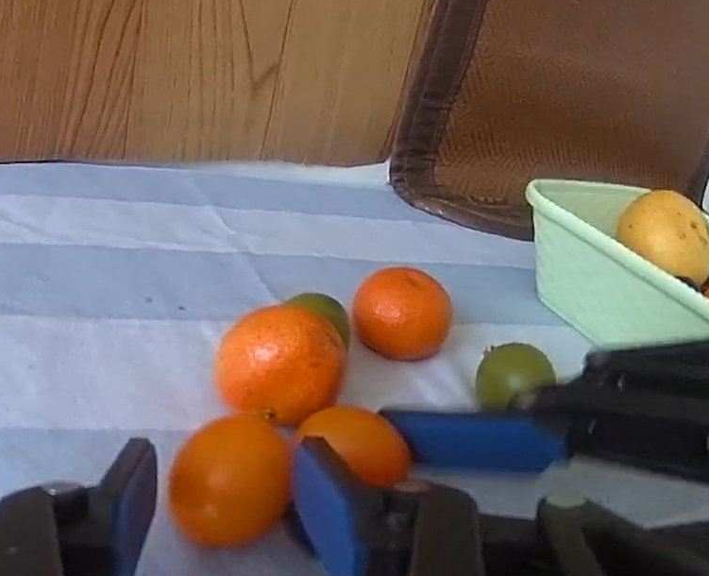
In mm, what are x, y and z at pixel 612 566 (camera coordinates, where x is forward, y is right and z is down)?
(88, 37, 38)

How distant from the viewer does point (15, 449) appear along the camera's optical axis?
0.564 feet

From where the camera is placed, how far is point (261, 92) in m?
0.420

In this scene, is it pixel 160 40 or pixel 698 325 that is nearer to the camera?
pixel 698 325

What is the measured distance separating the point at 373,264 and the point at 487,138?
201 mm

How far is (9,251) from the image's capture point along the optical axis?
26.6 cm

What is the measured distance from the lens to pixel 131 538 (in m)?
0.107

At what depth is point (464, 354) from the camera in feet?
0.935

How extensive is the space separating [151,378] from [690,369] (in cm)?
16.1

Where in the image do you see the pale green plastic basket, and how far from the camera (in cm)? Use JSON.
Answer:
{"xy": [596, 285], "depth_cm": 31.8}

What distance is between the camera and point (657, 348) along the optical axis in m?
0.184

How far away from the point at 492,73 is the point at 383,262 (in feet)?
0.650

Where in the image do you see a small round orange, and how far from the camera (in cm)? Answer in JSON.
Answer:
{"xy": [227, 476], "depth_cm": 15.8}

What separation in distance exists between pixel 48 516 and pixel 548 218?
0.287 metres

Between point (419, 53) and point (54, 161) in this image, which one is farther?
point (419, 53)

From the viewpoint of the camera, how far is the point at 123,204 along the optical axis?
0.343m

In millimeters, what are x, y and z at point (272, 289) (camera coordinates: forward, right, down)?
(293, -34, 1)

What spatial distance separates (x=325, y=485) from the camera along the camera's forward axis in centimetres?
12.1

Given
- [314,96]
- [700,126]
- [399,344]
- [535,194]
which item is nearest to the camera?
[399,344]
